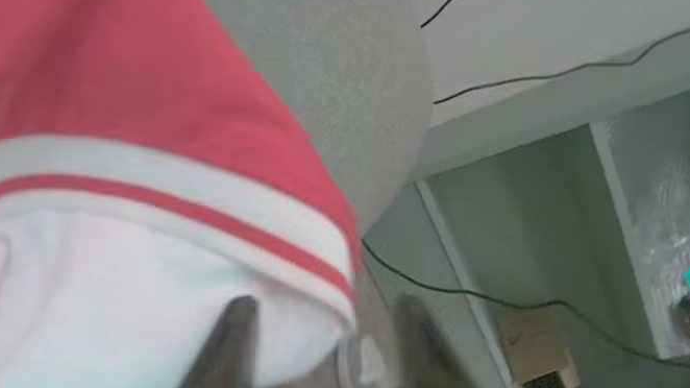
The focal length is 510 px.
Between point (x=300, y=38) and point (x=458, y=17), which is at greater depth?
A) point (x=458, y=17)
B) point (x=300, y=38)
A) point (x=458, y=17)
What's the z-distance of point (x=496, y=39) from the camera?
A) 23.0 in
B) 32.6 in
B) 32.6 in
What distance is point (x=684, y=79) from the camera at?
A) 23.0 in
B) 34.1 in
A) 23.0 in
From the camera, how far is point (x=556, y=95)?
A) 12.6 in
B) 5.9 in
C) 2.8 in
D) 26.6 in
D) 26.6 in
